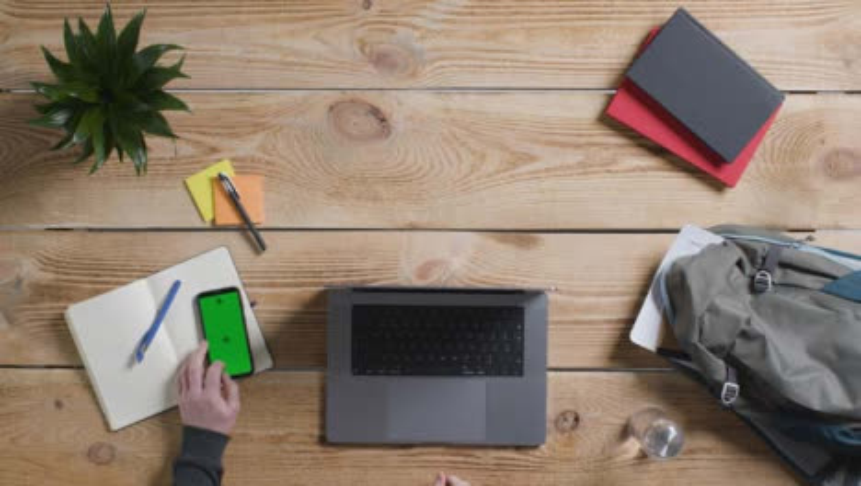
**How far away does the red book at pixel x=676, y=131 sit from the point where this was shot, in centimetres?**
169cm.

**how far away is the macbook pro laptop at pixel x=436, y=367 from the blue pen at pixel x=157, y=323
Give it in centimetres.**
46cm.

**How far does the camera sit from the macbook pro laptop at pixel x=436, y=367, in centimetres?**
168cm.

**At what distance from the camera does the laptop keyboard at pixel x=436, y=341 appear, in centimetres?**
168cm.

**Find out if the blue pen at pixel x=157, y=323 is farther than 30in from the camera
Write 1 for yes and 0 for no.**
1

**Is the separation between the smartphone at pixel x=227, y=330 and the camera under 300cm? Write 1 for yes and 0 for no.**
1

